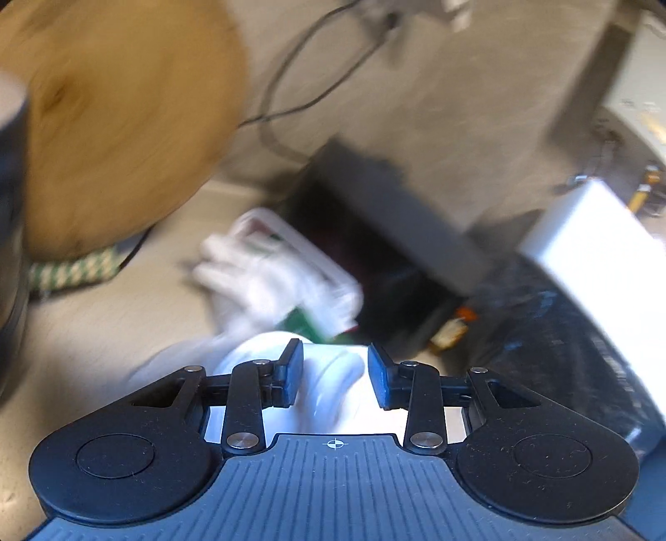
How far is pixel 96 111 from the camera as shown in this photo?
0.595 feet

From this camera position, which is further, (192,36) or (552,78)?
(552,78)

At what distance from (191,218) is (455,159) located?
53.2cm

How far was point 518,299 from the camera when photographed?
19.19 inches

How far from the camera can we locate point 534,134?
51.0 centimetres

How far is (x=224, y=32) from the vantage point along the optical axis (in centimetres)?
22.8

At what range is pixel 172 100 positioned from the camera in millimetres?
229

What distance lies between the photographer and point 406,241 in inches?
14.17

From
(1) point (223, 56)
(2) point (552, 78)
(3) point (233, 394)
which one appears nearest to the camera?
(3) point (233, 394)

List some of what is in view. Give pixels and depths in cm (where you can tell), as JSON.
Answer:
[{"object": "bowl", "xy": [329, 387]}, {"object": "white glove", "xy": [249, 279], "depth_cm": 31.7}]

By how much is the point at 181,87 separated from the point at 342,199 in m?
0.240

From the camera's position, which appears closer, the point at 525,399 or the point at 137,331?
the point at 525,399

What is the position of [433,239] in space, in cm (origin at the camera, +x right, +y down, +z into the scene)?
(11.6, -4.1, 35.2)

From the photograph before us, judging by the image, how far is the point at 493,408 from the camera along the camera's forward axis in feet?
0.222

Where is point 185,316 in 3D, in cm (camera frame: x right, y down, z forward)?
(-16.1, 4.5, 30.6)

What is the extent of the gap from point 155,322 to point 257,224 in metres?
0.158

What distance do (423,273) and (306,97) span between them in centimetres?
35.3

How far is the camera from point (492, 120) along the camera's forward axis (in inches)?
21.67
